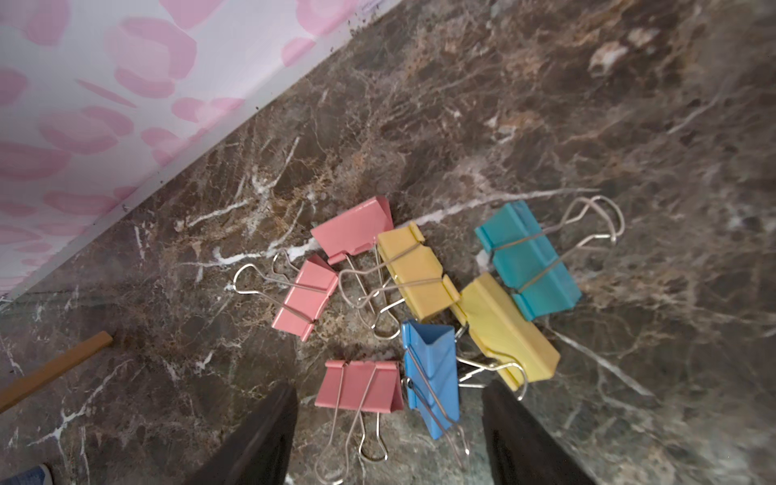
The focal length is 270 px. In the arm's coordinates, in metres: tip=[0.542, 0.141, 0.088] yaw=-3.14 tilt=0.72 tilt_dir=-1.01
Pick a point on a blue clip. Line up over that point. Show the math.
Blue clip: pixel (431, 378)
Going straight down, the gripper lands at: (422, 365)
Gap right in the picture ≈ 0.004 m
Gap up in the picture ≈ -0.005 m
Picture right, in the arm's axes = (cos(yaw), sin(yaw)) = (cos(-3.14), sin(-3.14)) = (-1.000, -0.002)
Picture up, in the arm's axes = (-sin(yaw), cos(yaw)) = (0.002, -1.000)
Move = gap right × picture right + gap up × picture up = 0.004 × (-1.000, -0.002) + (-0.005) × (0.002, -1.000) = (-0.004, 0.005) m
Target = tip + move = (0.542, 0.141) + (-0.004, 0.005) = (0.538, 0.146) m
Distance to move = √((-0.004)² + 0.005²) = 0.006 m
Lined up already (within 0.02 m)? 0.006 < 0.02, so yes
